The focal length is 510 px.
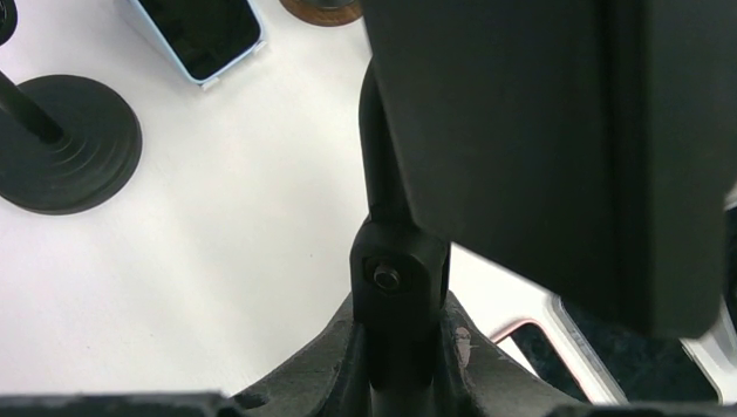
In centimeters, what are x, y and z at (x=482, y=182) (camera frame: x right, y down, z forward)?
(1.6, -0.4, 7.1)

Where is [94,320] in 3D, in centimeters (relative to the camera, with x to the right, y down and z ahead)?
(-19.7, 8.1, 37.5)

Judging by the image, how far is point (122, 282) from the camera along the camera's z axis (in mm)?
385

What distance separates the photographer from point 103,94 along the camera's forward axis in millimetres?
417

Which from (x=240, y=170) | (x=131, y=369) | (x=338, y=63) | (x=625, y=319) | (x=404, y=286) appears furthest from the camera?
(x=338, y=63)

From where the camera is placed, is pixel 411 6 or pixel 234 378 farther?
pixel 234 378

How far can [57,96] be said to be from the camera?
40.9cm

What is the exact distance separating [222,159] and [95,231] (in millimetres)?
107

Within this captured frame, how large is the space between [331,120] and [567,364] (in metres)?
0.28

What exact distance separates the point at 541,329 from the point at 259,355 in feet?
0.71

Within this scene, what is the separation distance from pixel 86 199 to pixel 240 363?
6.60 inches

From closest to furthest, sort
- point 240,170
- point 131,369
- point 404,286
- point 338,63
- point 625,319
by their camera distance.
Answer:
1. point 625,319
2. point 404,286
3. point 131,369
4. point 240,170
5. point 338,63

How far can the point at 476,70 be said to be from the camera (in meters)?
0.06

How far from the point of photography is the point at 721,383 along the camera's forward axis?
0.39m

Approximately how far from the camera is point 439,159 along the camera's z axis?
7.5 cm

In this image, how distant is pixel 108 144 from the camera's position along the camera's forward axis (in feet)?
1.32

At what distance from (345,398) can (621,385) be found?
0.37 metres

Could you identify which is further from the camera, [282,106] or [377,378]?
[282,106]

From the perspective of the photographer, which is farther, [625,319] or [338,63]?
[338,63]

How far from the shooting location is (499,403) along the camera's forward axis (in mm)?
67

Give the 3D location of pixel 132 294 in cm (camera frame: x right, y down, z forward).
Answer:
(-17.2, 6.4, 38.2)

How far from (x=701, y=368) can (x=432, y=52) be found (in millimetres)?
436

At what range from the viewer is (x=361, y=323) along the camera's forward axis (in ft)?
0.38
